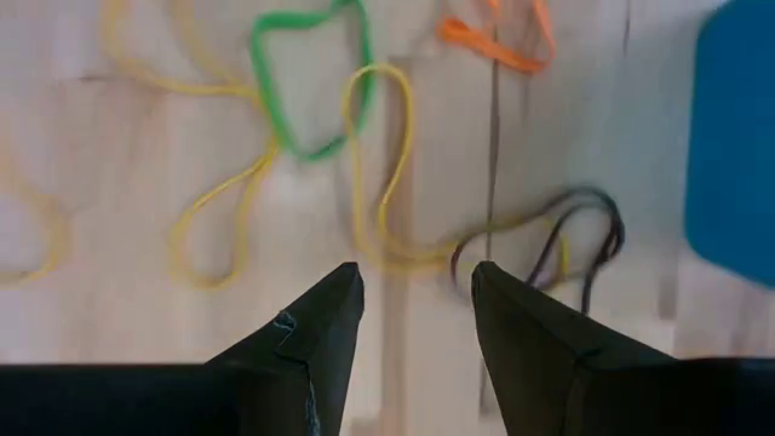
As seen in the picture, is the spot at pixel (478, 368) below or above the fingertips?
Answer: Below
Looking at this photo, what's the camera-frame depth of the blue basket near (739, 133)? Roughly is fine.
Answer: 14 centimetres
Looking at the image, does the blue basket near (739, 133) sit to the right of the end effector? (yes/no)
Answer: Yes
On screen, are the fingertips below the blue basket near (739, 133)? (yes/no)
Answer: Yes
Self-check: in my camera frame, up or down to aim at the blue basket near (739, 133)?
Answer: Up
